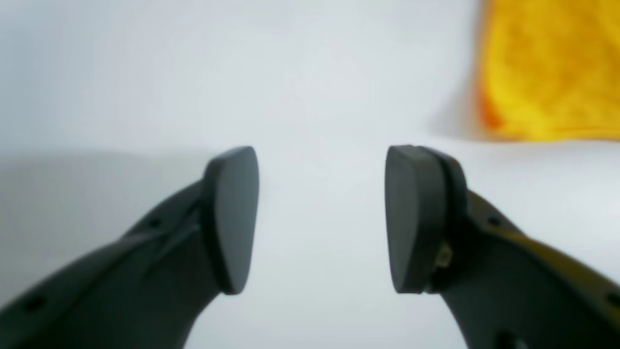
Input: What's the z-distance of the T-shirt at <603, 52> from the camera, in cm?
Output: ~16.6 cm
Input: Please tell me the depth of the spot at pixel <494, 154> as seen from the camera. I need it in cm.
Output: ~16.3 cm
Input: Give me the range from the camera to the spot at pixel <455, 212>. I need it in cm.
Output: ~8.0 cm
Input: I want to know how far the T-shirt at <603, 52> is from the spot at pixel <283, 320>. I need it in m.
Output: ~0.207 m
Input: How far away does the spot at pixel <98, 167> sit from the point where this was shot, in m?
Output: ~0.162 m
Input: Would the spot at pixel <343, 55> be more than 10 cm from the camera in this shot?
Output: yes
